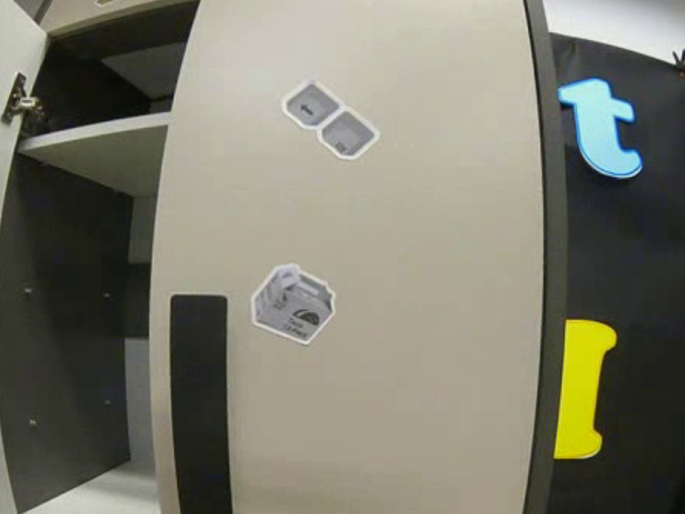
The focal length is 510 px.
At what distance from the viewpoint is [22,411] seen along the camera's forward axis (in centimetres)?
42.2

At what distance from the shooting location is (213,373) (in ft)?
1.047

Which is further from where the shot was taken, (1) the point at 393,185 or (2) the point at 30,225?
(2) the point at 30,225

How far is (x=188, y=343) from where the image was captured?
321 millimetres

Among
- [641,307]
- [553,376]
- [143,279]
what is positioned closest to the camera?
[553,376]

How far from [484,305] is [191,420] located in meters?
0.223

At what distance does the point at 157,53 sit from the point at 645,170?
0.989 m

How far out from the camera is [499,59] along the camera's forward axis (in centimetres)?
36.2

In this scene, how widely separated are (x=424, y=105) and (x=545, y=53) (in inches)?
4.80

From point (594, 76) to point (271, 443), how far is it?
1.147 metres

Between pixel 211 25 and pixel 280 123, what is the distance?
5.87 inches

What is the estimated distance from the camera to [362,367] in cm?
33.1

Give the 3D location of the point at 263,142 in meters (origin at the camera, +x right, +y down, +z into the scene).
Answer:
(-0.060, -0.101, 0.368)

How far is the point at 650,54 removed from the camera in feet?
3.449

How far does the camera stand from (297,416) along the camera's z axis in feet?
1.080

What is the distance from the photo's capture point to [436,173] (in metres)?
0.349

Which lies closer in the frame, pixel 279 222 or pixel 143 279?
pixel 279 222

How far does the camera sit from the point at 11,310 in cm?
42.4

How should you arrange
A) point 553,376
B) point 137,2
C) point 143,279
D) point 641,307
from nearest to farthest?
point 553,376, point 137,2, point 143,279, point 641,307

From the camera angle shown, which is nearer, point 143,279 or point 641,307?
point 143,279

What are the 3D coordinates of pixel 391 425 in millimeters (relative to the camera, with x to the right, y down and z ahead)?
(34, 132, 322)

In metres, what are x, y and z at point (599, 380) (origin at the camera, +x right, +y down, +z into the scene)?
(0.529, 0.273, 0.883)

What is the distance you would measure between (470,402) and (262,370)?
0.149 m
